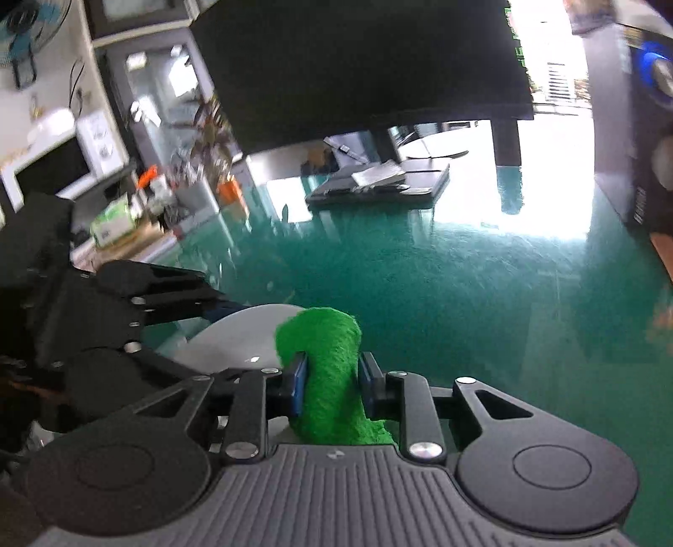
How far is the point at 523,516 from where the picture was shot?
35 mm

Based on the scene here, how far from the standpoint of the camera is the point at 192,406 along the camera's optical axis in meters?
0.069

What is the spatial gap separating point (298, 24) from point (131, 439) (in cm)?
51.2

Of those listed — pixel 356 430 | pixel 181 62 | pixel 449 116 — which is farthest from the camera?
pixel 181 62

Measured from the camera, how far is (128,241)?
54.9cm

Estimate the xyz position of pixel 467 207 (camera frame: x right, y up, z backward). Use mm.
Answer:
(165, 103, -368)

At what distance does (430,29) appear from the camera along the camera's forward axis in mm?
274

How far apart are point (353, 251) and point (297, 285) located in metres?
0.077

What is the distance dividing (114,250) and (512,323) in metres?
0.701

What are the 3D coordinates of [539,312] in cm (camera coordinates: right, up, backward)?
(15.4, -1.9, -20.4)

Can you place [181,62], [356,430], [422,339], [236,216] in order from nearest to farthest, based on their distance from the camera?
[356,430], [422,339], [236,216], [181,62]

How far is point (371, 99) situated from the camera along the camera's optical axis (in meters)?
0.386

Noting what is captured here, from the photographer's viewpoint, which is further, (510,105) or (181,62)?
(181,62)

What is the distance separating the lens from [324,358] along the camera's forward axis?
0.128 meters

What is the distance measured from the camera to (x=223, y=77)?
0.457m

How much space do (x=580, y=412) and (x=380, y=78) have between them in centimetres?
43.4

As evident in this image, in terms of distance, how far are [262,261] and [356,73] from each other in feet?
0.978

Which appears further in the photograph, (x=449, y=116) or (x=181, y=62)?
(x=181, y=62)

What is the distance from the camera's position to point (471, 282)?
25.6 cm

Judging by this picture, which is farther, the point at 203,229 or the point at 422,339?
the point at 203,229

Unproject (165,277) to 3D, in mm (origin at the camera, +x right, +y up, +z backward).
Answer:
(-129, 8, -206)

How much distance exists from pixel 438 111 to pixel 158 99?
1286mm

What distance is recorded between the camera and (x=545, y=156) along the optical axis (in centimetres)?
47.0
